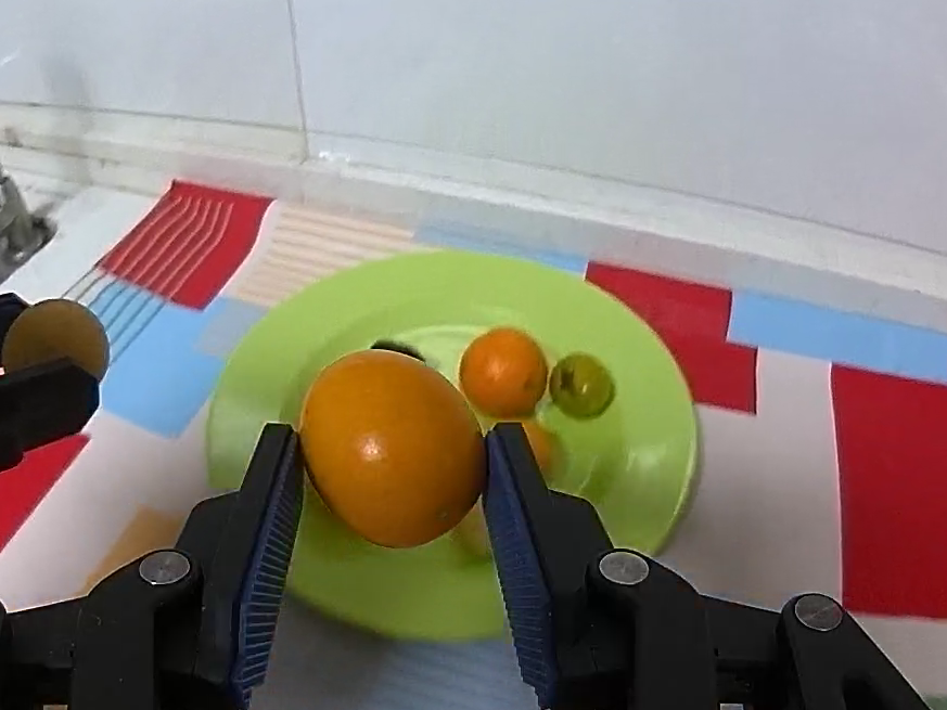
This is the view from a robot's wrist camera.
Query: Not the length, the width: how wide is the large orange @ x=391, y=438, in centimetres? Round it.
Result: Approximately 3 cm.
Query: How far is the faucet @ x=4, y=218 from where the picture was taken, in centimetres? Round it.
Result: Its depth is about 44 cm.
